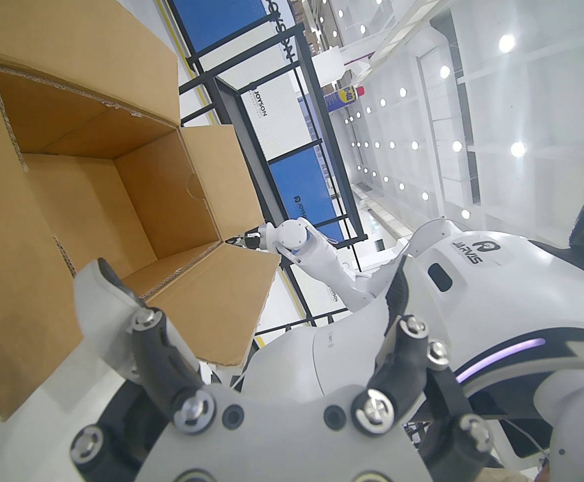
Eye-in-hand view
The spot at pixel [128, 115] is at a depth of 334mm.
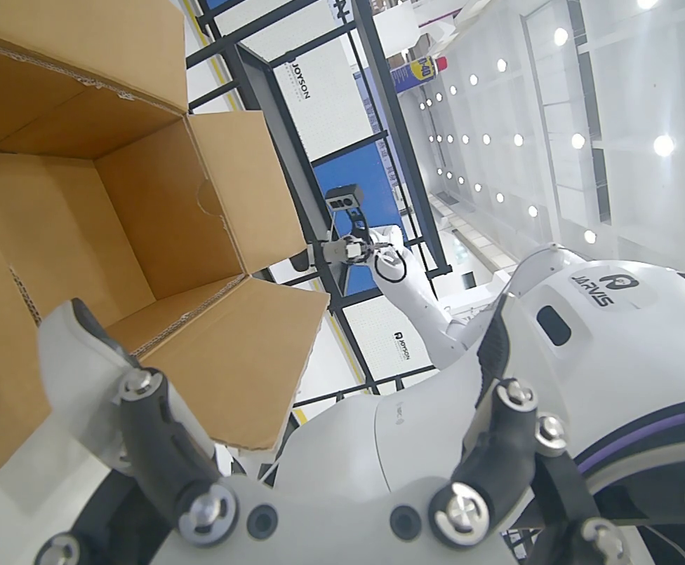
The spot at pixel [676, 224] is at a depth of 3853mm.
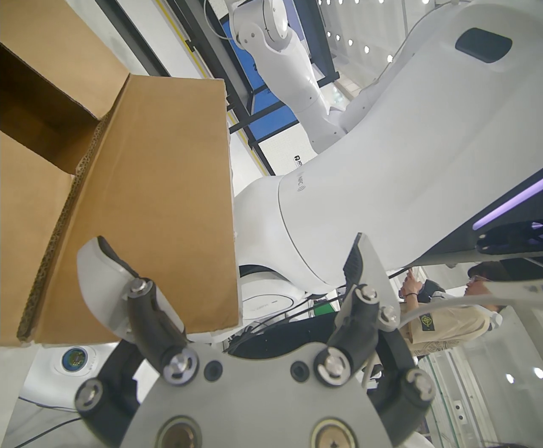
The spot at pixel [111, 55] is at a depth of 216mm.
